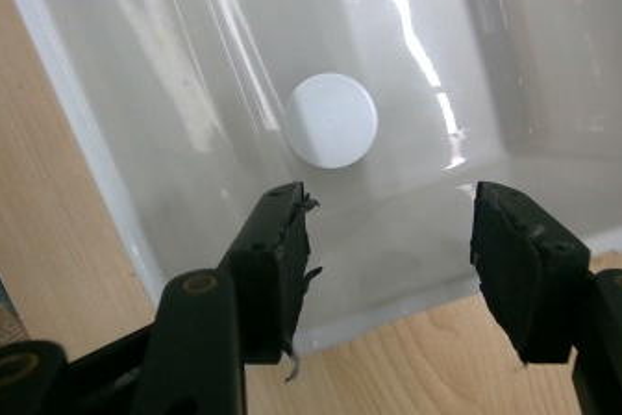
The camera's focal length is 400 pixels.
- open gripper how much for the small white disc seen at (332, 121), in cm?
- I'd estimate 4.0 centimeters.
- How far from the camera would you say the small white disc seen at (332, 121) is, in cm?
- Its depth is about 17.2 centimeters.
